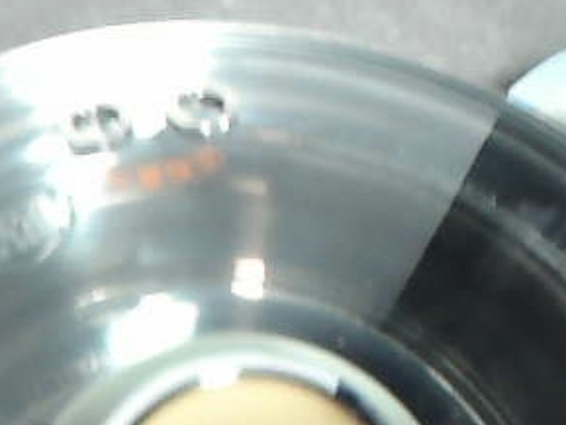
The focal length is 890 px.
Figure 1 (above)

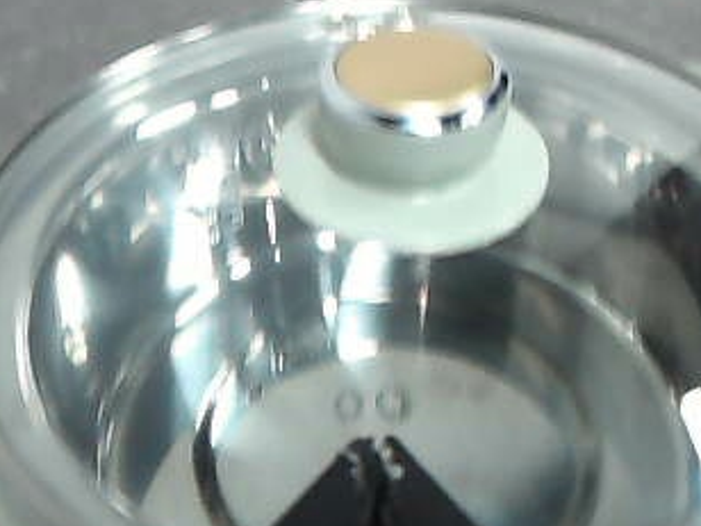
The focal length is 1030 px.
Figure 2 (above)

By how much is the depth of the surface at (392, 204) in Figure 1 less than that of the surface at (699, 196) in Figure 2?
4.0 in

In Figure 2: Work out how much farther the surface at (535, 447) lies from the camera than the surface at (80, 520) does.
3.4 in

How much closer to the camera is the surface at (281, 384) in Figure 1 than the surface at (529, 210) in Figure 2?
4.9 in

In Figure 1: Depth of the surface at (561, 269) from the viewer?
8.1 in

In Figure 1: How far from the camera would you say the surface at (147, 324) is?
9.2 in

